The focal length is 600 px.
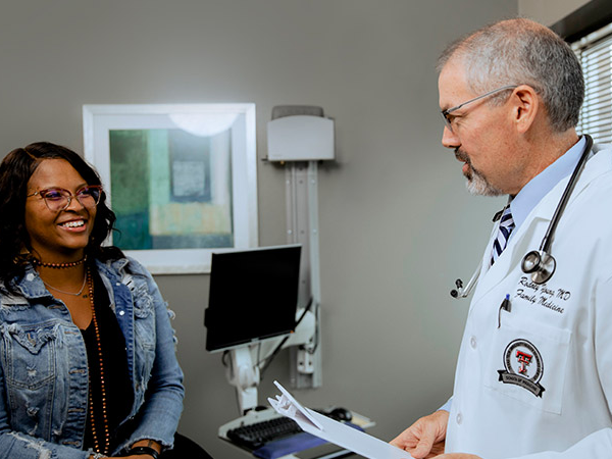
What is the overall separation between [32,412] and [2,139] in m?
1.71

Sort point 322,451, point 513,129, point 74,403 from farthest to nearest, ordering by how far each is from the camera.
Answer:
point 322,451, point 74,403, point 513,129

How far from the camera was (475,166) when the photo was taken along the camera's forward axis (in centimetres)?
118

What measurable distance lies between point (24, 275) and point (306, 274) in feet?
4.73

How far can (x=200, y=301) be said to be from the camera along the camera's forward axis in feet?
9.69

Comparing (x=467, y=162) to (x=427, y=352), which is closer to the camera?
(x=467, y=162)

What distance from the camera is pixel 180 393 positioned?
1967 millimetres

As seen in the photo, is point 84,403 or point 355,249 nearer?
point 84,403

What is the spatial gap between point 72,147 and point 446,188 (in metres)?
1.80

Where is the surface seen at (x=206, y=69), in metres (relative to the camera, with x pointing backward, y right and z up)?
(-2.89, -0.47, 0.76)

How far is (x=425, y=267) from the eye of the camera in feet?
9.79

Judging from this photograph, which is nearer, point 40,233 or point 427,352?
point 40,233

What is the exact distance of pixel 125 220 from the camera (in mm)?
2919

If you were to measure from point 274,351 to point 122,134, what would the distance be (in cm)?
124

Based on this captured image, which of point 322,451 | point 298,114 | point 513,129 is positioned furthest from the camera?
point 298,114

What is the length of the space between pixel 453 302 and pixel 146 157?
1.66 meters

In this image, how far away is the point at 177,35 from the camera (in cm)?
288

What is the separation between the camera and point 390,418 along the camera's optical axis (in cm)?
302

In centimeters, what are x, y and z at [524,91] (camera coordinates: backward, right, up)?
(-106, 39, 25)

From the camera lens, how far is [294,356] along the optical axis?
9.66ft

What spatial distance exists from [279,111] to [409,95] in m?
0.67

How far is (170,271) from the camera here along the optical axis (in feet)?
9.59

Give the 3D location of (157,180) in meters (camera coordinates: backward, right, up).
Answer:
(-2.90, -0.70, 0.23)
